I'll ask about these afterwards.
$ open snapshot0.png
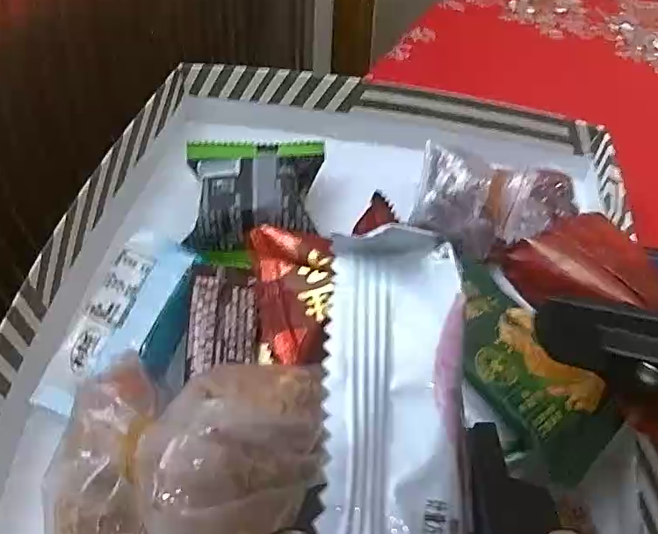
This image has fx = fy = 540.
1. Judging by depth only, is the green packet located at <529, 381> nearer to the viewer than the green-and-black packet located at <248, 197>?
Yes.
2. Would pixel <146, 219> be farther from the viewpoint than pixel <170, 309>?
Yes.
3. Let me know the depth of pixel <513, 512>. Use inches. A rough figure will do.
3 in.
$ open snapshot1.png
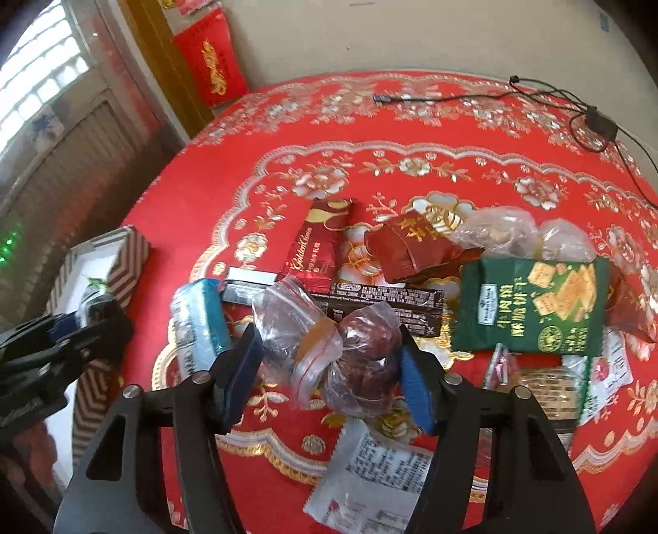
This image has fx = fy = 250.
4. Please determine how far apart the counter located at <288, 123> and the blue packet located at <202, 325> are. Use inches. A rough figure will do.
11 in.
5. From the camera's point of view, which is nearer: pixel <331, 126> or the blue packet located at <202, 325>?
The blue packet located at <202, 325>.
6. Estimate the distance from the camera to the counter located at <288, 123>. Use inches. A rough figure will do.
12 in.
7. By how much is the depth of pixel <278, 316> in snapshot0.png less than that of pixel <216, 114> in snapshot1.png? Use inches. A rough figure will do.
15 in.
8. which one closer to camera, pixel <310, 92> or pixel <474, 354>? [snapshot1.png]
Pixel <474, 354>.
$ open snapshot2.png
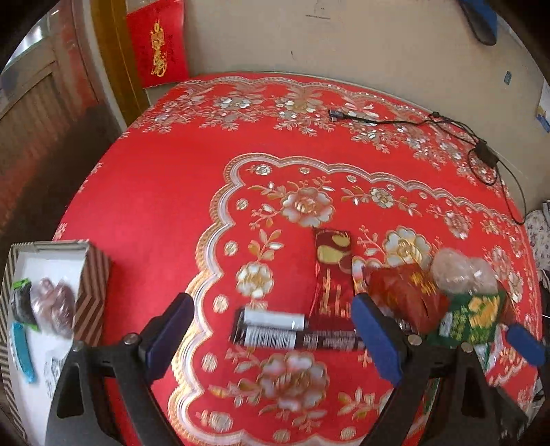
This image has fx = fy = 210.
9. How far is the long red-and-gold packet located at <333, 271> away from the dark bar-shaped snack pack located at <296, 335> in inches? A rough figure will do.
2 in.
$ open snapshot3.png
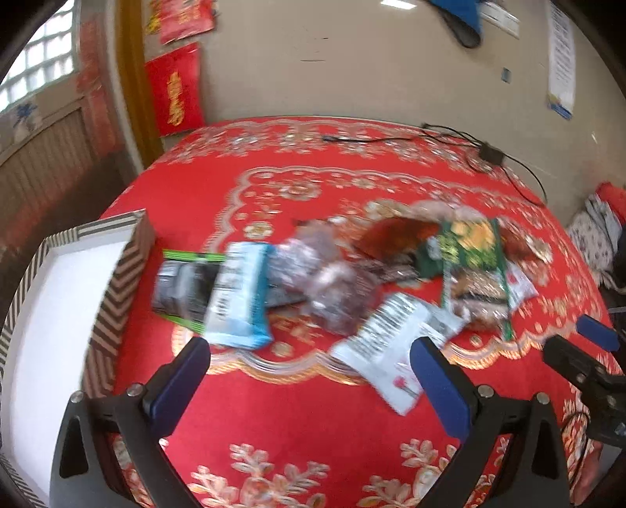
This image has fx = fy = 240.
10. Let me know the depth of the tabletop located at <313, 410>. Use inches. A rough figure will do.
5 in.
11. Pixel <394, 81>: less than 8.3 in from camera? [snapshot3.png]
No.
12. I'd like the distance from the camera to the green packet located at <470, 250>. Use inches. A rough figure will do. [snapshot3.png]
7 in.
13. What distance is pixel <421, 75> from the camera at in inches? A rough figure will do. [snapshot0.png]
13 in.
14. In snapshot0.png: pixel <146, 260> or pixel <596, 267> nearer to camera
Pixel <596, 267>.
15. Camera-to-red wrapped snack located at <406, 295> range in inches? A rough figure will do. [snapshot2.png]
5 in.
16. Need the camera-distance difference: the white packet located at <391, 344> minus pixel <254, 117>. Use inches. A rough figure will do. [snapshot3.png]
-15 in.
